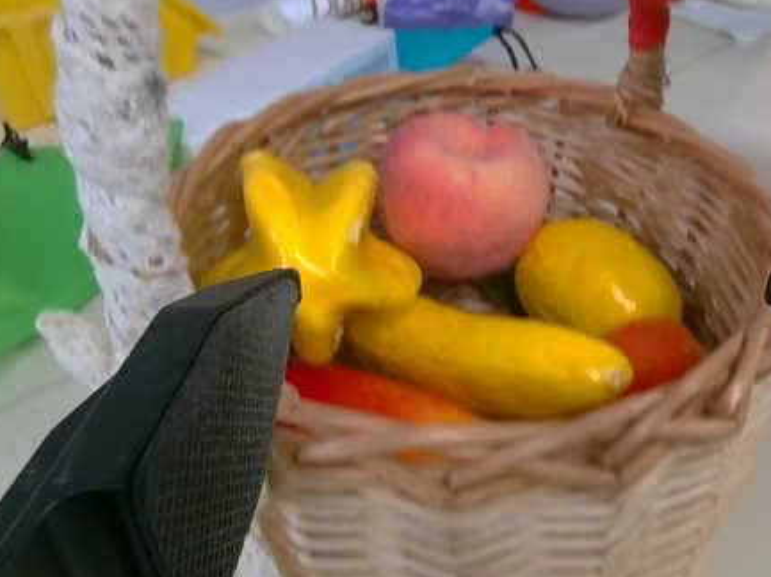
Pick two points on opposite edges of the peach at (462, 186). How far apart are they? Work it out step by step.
True size ≈ 6.4 cm
Endpoints: (443, 277), (477, 119)
Size in pixels = √((477 - 443)² + (277 - 119)²) = 162 px
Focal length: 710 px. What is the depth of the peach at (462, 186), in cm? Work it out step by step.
Depth = focal length · true size / size in pixels = 710 · 6.4 / 162 = 28.0 cm
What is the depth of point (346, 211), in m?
0.214
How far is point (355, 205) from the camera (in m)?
0.217
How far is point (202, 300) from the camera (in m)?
0.083
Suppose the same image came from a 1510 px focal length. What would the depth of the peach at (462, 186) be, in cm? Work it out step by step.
Depth = focal length · true size / size in pixels = 1510 · 6.4 / 162 = 59.7 cm
